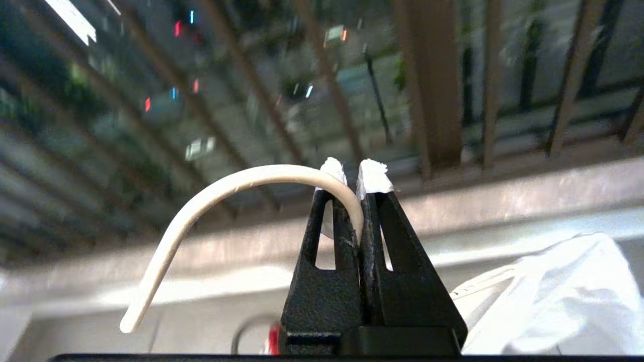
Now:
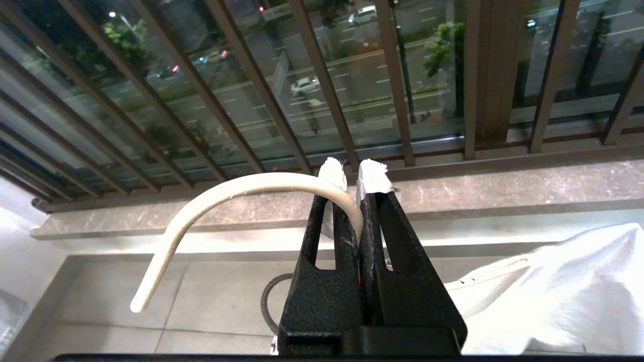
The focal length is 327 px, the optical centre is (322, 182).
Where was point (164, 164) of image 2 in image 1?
[126, 213]
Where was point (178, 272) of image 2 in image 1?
[152, 321]
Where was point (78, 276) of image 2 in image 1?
[42, 342]
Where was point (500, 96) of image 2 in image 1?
[447, 119]
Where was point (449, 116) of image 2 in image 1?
[401, 137]
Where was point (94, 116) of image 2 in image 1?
[47, 171]
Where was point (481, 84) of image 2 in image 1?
[426, 110]
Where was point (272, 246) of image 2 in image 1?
[247, 284]
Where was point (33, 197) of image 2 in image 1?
out of view
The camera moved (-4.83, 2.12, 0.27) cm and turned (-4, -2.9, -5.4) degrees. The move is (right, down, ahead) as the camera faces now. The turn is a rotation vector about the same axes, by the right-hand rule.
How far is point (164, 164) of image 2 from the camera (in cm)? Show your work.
Match in image 1: (126, 213)
Lens distortion: small
Corrected for the turn = (126, 213) rotated by (4, 2.9, 5.4) degrees = (147, 172)
Shift in x = 147 − 164 = -17 px
Pixels from centre = 147 − 322 = -175 px
Depth = (focal length × move right − pixels from centre × move ahead) ÷ shift = (327 × (-4.83) − (-175) × 0.27) ÷ (-17) = (-1579.41 − (-47.25)) ÷ (-17) = -1532.16 ÷ (-17) = 90.1 cm
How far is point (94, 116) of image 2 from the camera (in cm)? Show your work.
Match in image 1: (47, 171)
Lens distortion: small
Corrected for the turn = (47, 171) rotated by (4, 2.9, 5.4) degrees = (75, 125)
Shift in x = 75 − 94 = -19 px
Pixels from centre = 75 − 322 = -247 px
Depth = (focal length × move right − pixels from centre × move ahead) ÷ shift = (327 × (-4.83) − (-247) × 0.27) ÷ (-19) = (-1579.41 − (-66.69)) ÷ (-19) = -1512.72 ÷ (-19) = 79.6 cm
